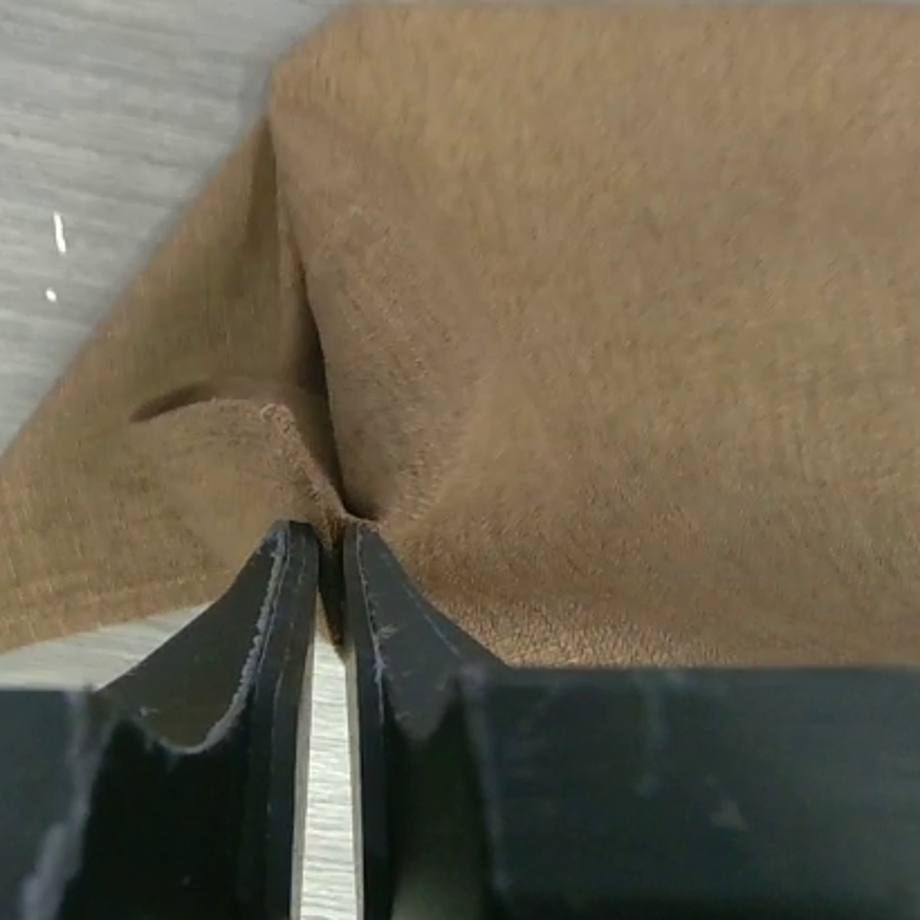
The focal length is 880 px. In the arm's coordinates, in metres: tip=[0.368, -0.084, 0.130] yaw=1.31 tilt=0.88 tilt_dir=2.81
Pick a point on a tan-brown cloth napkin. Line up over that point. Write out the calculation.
Tan-brown cloth napkin: pixel (654, 306)
Spot straight below the gripper: (296, 510)
Error right in the image ≈ 0.103 m
Error up in the image ≈ 0.059 m
Image right, in the arm's axes = (cos(yaw), sin(yaw)) = (cos(1.31), sin(1.31)) = (0.258, 0.966)
Image up, in the arm's axes = (-sin(yaw), cos(yaw)) = (-0.966, 0.258)
Move = error right * image right + error up * image up = 0.103 * (0.258, 0.966) + 0.059 * (-0.966, 0.258) = (-0.030, 0.115) m
Target = tip + move = (0.368, -0.084) + (-0.030, 0.115) = (0.338, 0.031) m
Length of the move = sqrt((-0.030)^2 + 0.115^2) = 0.119 m
Lined up already (within 0.02 m)? 0.119 >= 0.02, so no
